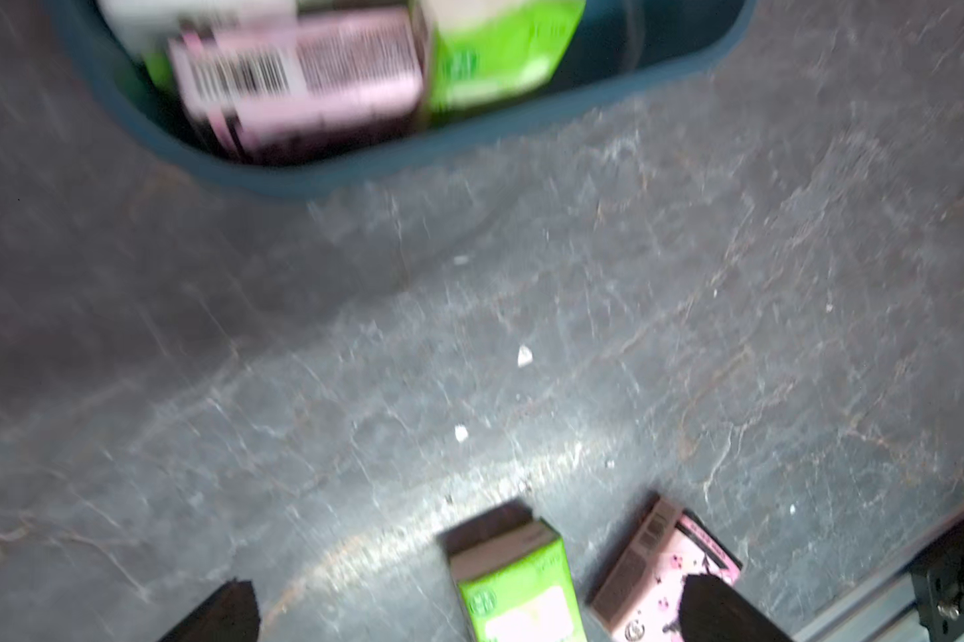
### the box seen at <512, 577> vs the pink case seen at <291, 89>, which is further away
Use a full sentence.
In terms of distance to the camera, between the box seen at <512, 577> and the pink case seen at <291, 89> the larger belongs to the box.

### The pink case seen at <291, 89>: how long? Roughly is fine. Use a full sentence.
The estimated length of the pink case seen at <291, 89> is 3 inches.

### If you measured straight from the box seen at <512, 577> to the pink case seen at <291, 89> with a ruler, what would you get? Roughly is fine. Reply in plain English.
Straight-line distance, the box seen at <512, 577> to the pink case seen at <291, 89>: 8 inches.

